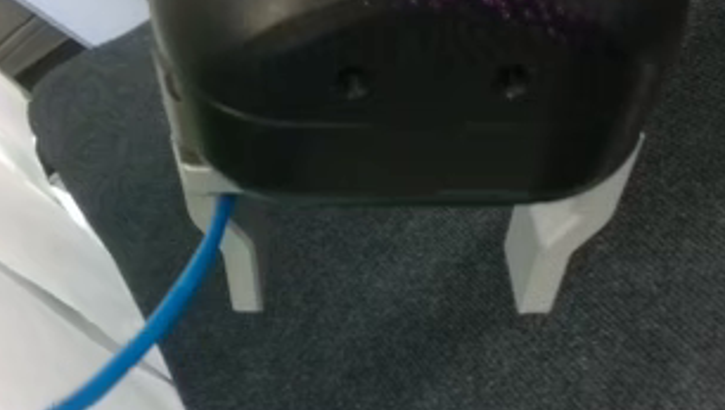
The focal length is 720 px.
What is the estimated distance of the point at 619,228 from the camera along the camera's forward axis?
524 millimetres

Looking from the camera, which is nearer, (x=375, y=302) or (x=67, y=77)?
(x=375, y=302)

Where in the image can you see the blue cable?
[126,356]

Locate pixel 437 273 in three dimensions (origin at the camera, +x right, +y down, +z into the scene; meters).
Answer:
(0.061, 0.056, 0.583)

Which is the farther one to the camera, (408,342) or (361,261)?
(361,261)

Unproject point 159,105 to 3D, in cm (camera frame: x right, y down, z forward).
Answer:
(-22.5, -11.0, 80.2)

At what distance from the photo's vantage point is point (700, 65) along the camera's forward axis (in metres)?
0.570

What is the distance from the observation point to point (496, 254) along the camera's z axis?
22.27 inches

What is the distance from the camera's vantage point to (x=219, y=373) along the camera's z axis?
1.943 feet

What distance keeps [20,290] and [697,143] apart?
47.6 centimetres

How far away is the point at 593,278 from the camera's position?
0.513 metres

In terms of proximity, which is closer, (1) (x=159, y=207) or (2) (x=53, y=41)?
(1) (x=159, y=207)

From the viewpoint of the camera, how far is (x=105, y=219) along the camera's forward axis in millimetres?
760

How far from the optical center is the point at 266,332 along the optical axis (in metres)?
0.610

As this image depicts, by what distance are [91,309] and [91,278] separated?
7.1 centimetres

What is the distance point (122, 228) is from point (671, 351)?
0.538 meters

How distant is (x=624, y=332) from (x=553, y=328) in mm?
46

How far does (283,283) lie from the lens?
0.642m
